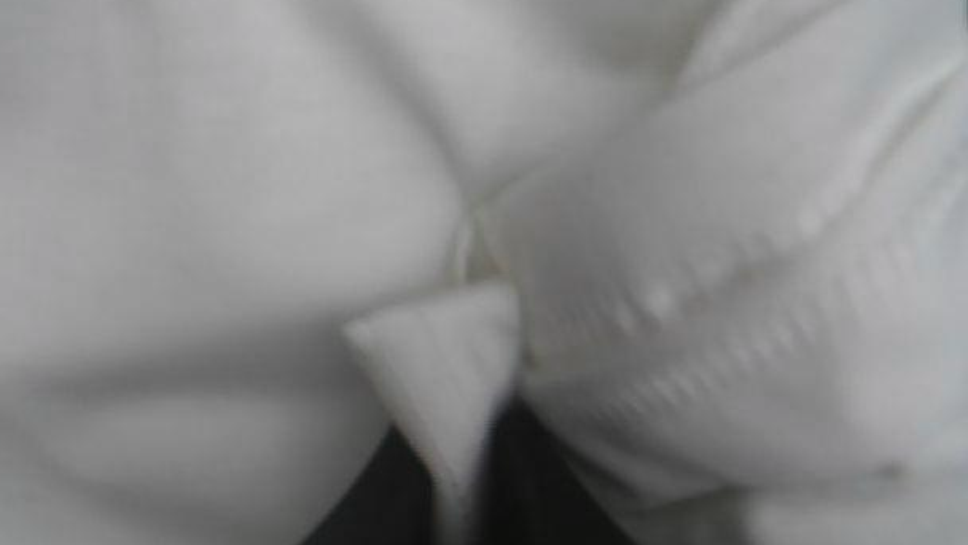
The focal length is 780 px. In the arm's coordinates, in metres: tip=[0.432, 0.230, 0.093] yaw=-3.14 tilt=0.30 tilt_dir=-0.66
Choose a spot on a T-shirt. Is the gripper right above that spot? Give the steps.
T-shirt: at (188, 184)
Going straight down, the gripper lands at: (465, 464)
Error right in the image ≈ -0.043 m
Error up in the image ≈ 0.042 m
Image right, in the arm's axes = (cos(yaw), sin(yaw)) = (cos(-3.14), sin(-3.14)) = (-1.000, -0.002)
Image up, in the arm's axes = (-sin(yaw), cos(yaw)) = (0.002, -1.000)
Move = error right · image right + error up · image up = -0.043 · (-1.000, -0.002) + 0.042 · (0.002, -1.000) = (0.043, -0.042) m
New position = tip + move = (0.432, 0.230) + (0.043, -0.042) = (0.475, 0.188) m
Distance to move = √(0.043² + (-0.042)²) = 0.060 m
Lined up (within 0.02 m)? 0.060 ≥ 0.02, so no
